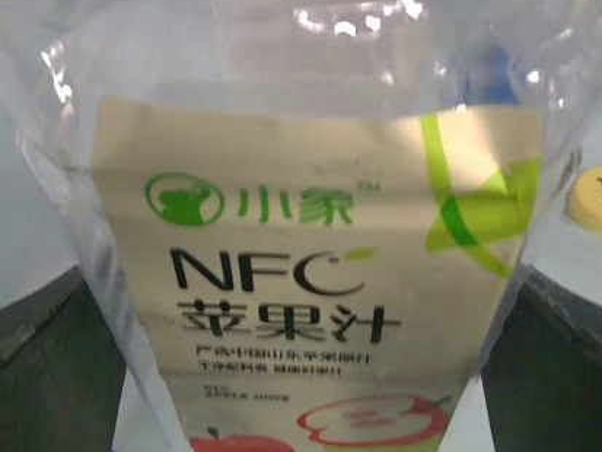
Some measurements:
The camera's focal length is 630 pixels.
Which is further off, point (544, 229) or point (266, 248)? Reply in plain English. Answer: Between point (544, 229) and point (266, 248), the more distant from the lens is point (544, 229).
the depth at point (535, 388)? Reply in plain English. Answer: The distance between the camera and point (535, 388) comes out to 0.105 meters.
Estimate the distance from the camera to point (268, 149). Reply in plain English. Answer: In camera coordinates, point (268, 149) has a depth of 0.071 meters.
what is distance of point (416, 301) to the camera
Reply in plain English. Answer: The depth of point (416, 301) is 0.090 meters.
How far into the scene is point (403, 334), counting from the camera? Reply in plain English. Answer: The picture puts point (403, 334) at a depth of 0.097 meters.
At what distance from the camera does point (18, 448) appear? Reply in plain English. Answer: From the lens, point (18, 448) is about 0.091 meters away.
